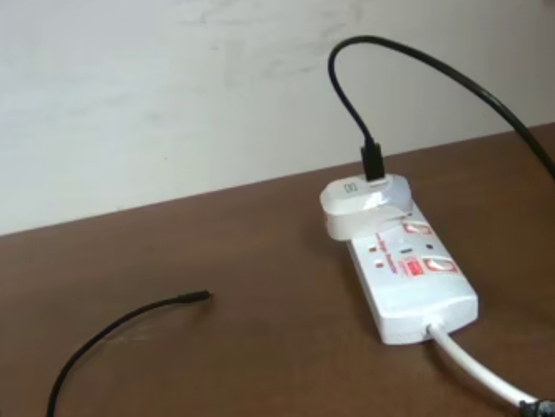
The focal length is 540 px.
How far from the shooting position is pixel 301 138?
60.7 centimetres

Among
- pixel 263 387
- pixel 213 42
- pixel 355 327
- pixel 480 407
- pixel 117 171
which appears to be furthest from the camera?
pixel 117 171

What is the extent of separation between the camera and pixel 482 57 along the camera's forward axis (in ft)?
1.911

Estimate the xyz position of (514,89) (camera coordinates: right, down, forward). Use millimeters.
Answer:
(253, -126, 599)

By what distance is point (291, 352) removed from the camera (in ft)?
1.165

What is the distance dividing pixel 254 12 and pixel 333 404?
391 millimetres

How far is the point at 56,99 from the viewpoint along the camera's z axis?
1.861 feet

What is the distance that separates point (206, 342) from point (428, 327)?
153 millimetres

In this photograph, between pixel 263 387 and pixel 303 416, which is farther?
pixel 263 387

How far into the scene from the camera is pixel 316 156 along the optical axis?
0.617m

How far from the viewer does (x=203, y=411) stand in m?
0.323

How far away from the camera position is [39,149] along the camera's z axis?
1.933 feet

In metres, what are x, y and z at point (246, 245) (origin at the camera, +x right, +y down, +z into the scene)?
(-0.029, 0.034, 0.495)

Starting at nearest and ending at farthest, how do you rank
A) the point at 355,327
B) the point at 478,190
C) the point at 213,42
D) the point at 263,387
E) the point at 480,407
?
the point at 480,407
the point at 263,387
the point at 355,327
the point at 478,190
the point at 213,42

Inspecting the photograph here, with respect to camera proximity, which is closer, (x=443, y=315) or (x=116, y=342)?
(x=443, y=315)

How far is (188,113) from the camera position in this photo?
1.918ft

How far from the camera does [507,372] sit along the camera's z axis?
0.308 meters

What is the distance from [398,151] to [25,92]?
1.333 feet

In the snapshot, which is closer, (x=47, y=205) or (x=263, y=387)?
(x=263, y=387)

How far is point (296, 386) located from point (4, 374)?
22.7cm

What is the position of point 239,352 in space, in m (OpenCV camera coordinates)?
(-0.026, 0.098, 0.365)

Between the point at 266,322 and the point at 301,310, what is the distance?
2.7cm

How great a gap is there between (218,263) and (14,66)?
298mm
